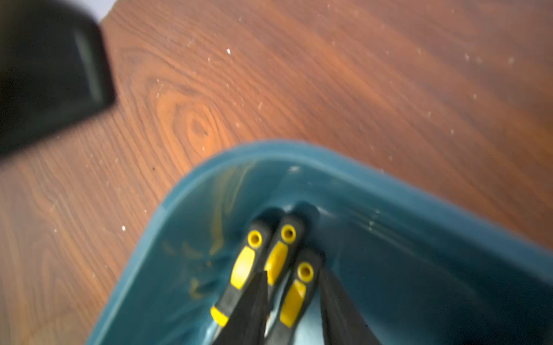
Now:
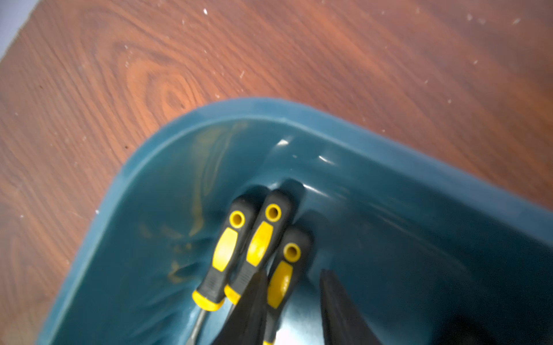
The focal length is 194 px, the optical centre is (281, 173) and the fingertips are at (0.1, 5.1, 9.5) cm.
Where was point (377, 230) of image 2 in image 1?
[385, 251]
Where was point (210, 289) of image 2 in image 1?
[227, 306]
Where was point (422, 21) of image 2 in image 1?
[424, 60]
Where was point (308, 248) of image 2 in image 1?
[320, 268]
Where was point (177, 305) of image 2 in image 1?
[195, 321]
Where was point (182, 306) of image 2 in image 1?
[200, 322]
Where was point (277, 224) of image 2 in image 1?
[291, 244]
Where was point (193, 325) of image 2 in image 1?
[209, 341]
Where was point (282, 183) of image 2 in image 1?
[296, 206]
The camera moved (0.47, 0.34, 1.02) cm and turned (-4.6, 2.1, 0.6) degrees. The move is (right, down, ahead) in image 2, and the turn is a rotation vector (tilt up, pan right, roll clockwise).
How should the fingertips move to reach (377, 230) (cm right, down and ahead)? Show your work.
Match in image 1: (385, 251)
Lens distortion: small
Without the rotation = (385, 251) rotated by (4.6, -2.1, -0.6) degrees = (374, 231)
Disparity in x = 374 − 377 = -3 px, too small to triangulate
Depth by eye ≈ 10.3 cm
Right of the camera ≈ 5.1 cm
Down from the camera ≈ 2.8 cm
From the fingertips = (right, down, depth) − fingertips = (5.1, 2.8, 10.3) − (0.1, 5.1, 9.5) = (5.0, -2.3, 0.8) cm
If I closed now, would that point be between the fingertips? no
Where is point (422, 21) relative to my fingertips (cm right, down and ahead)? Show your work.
Match in image 1: (424, 60)
Lens distortion: small
Without the rotation = (424, 60) rotated by (4.6, -2.1, -0.6) degrees = (419, 40)
Disparity in y = 40 − 21 = 19 px
Pixels from centre = 40 − 173 = -133 px
Depth = (focal length × move down − pixels from centre × move ahead) / disparity = (194 × 0.34 − (-133) × 1.02) / 19 = (65.96 − (-135.66)) / 19 = 201.62 / 19 = 10.6 cm
Right of the camera ≈ 7.7 cm
Down from the camera ≈ -7.8 cm
From the fingertips = (right, down, depth) − fingertips = (7.7, -7.8, 10.6) − (0.1, 5.1, 9.5) = (7.6, -12.9, 1.1) cm
If I closed now, would that point be between the fingertips? no
